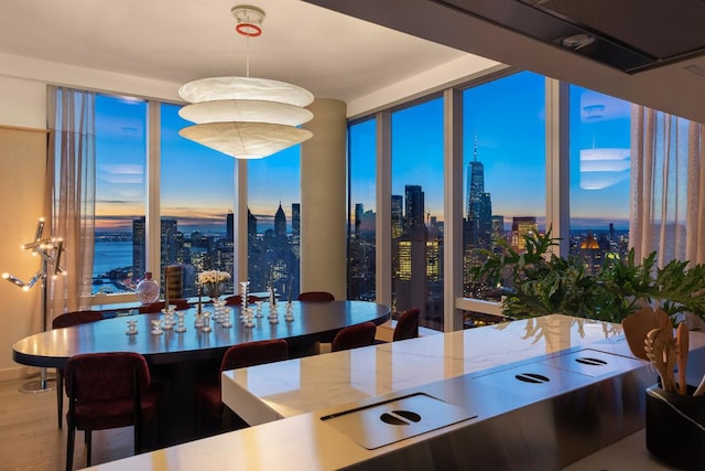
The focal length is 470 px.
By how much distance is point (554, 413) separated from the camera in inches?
42.8

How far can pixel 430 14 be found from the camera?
892 millimetres

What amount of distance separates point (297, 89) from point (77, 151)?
2968 millimetres

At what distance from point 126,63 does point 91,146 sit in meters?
0.99

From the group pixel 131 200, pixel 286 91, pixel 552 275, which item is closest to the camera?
pixel 552 275

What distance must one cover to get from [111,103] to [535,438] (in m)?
5.72

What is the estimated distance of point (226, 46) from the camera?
4332 mm

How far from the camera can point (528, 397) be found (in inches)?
42.4

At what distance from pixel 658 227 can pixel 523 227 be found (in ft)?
4.24

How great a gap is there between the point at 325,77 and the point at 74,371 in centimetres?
389

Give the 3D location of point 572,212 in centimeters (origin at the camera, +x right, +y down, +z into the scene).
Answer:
(182, -19, 389)

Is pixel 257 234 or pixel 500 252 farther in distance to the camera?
pixel 257 234

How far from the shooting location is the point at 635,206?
3156 millimetres

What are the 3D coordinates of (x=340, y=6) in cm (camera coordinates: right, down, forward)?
(-2, -41, 85)

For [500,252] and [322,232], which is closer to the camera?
[500,252]

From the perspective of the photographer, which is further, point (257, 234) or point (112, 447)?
point (257, 234)

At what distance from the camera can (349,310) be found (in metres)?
4.09

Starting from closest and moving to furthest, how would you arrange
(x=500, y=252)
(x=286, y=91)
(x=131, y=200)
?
(x=286, y=91) < (x=500, y=252) < (x=131, y=200)

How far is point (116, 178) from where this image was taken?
17.7 feet

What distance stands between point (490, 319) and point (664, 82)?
3584mm

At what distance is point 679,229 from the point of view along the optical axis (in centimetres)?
296

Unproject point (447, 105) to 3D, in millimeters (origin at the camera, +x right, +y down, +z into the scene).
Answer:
(995, -1357, 4902)

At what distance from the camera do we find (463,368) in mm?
1379
